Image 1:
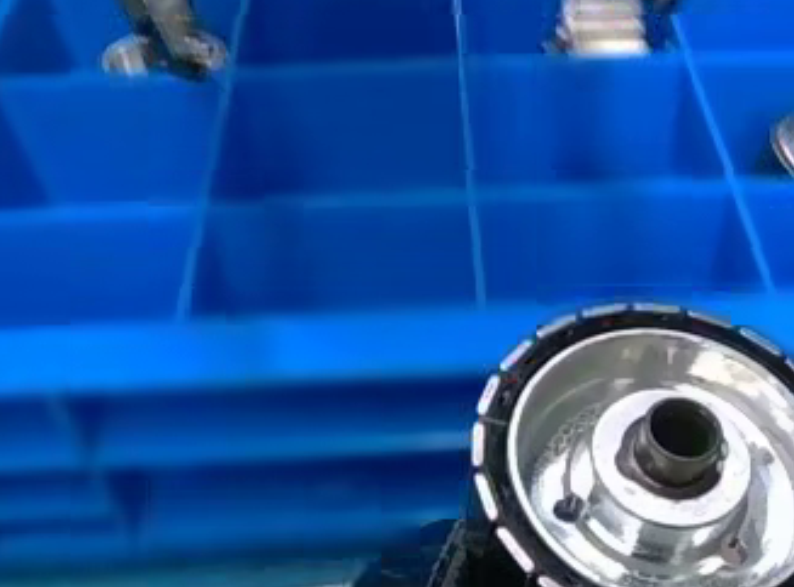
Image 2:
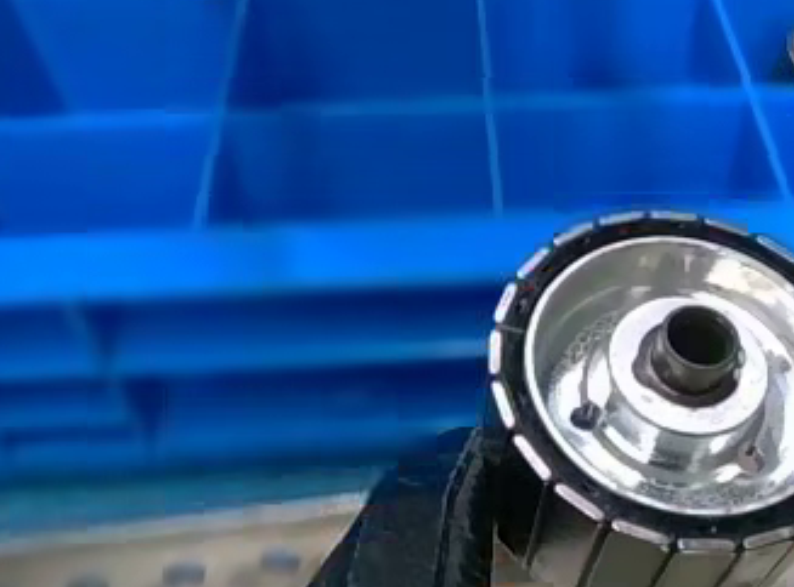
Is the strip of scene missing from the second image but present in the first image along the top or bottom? Top.
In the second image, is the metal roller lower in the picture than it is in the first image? No.
